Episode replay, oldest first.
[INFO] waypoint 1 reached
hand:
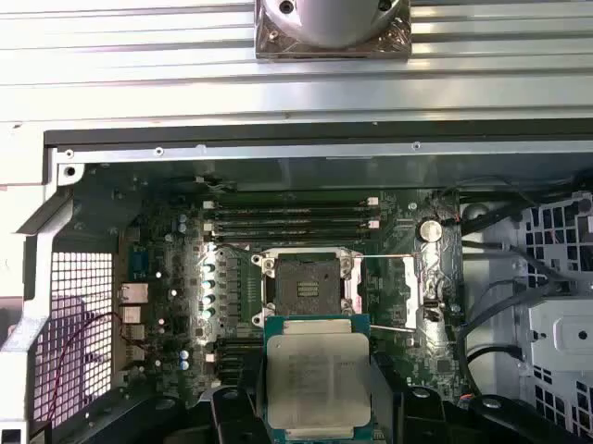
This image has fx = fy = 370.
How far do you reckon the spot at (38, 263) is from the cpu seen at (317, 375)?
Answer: 6.8 inches
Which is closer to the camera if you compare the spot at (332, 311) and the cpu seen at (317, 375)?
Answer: The cpu seen at (317, 375)
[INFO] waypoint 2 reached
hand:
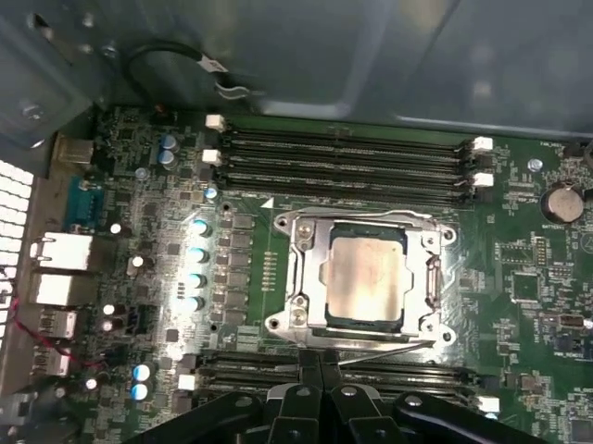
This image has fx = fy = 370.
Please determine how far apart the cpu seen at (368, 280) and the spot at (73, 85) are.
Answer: 6.5 inches
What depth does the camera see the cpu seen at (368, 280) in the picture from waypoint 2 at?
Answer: 7.7 inches
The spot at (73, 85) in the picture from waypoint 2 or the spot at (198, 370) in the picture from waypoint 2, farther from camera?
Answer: The spot at (198, 370) in the picture from waypoint 2
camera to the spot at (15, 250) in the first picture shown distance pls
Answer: 8.3 inches
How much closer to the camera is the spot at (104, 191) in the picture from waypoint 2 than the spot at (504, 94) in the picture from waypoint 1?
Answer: 6.1 inches
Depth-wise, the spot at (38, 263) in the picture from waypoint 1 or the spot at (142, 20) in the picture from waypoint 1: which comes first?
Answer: The spot at (38, 263) in the picture from waypoint 1
